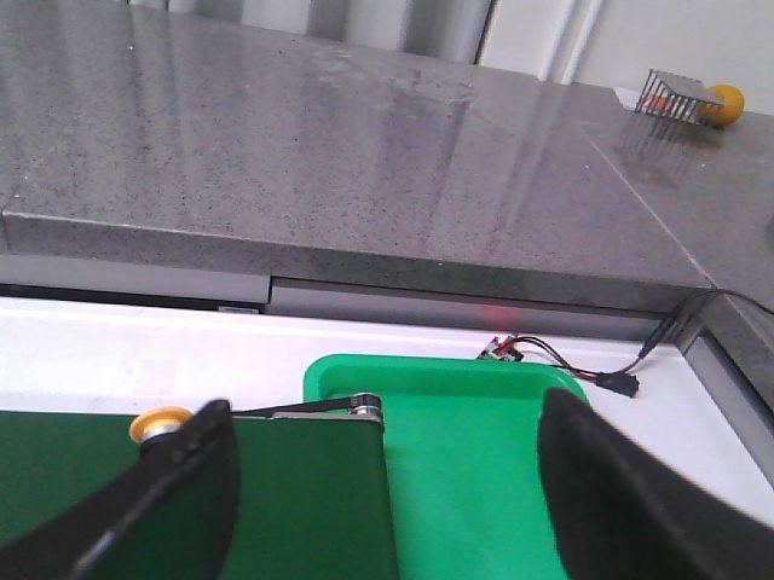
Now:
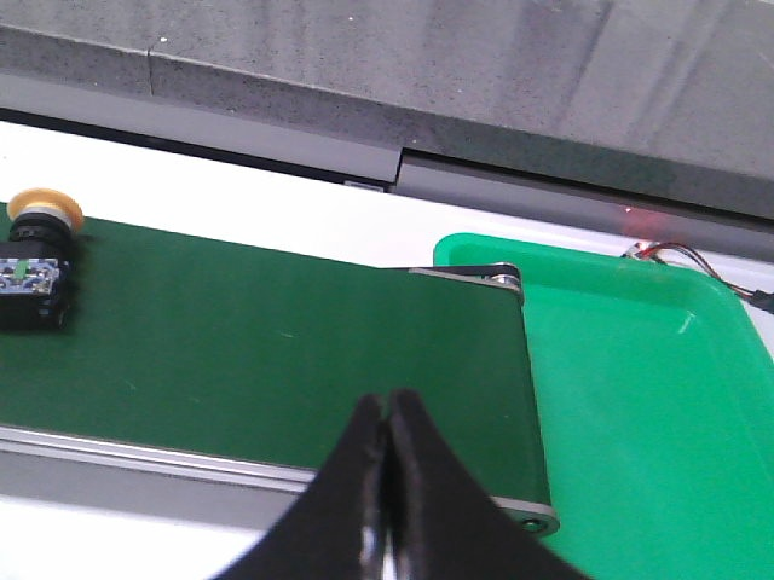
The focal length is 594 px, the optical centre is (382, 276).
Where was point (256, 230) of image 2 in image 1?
[126, 375]
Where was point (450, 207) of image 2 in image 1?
[323, 322]
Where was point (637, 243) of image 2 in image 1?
[496, 337]
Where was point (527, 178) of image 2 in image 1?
[391, 289]
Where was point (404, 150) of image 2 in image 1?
[272, 277]
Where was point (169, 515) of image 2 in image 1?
out of view
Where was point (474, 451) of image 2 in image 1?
out of view
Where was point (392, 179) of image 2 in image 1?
[265, 301]
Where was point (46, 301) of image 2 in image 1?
out of view
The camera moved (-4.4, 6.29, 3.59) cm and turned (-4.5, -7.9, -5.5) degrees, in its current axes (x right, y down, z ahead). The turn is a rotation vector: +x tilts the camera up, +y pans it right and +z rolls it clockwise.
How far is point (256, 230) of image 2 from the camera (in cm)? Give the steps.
Match in image 1: (126, 375)
Lens distortion: small
Without the rotation = (126, 375) rotated by (4.5, 7.9, 5.5) degrees = (214, 304)
Shift in y = 304 - 230 = 74 px
Pixels from centre = 304 - 276 = 28 px
Depth = (focal length * move down - pixels from centre * move ahead) / shift = (594 * 6.29 - 28 * 3.59) / 74 = (3736.26 - 100.52) / 74 = 3635.74 / 74 = 49.1 cm
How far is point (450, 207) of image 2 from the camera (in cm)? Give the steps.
Match in image 1: (323, 322)
Lens distortion: small
Without the rotation = (323, 322) rotated by (4.5, 7.9, 5.5) degrees = (403, 273)
Shift in y = 273 - 207 = 66 px
Pixels from centre = 273 - 276 = -3 px
Depth = (focal length * move down - pixels from centre * move ahead) / shift = (594 * 6.29 - (-3) * 3.59) / 66 = (3736.26 - (-10.77)) / 66 = 3747.03 / 66 = 56.8 cm
